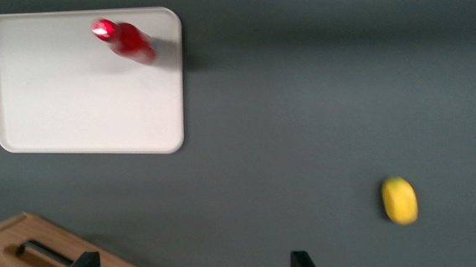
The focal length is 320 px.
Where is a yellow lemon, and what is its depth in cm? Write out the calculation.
Position in the image: (400, 200)
Edge pixels: (395, 177), (404, 224)
Apparent span = sqrt((404 - 395)^2 + (224 - 177)^2) = 48 px
Physical span: about 8.5 cm
Depth = focal length * physical span / apparent span = 320 * 8.5 / 48 = 56.7 cm
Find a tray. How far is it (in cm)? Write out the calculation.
Position in the image: (84, 105)
Edge pixels: (83, 11), (86, 152)
Apparent span = sqrt((86 - 83)^2 + (152 - 11)^2) = 141 px
Physical span: about 26.9 cm
Depth = focal length * physical span / apparent span = 320 * 26.9 / 141 = 61.0 cm
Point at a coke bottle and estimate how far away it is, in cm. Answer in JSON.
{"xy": [126, 39], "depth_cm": 46.1}
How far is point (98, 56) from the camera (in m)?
0.607
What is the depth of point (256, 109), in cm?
59.7
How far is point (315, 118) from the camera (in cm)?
59.1
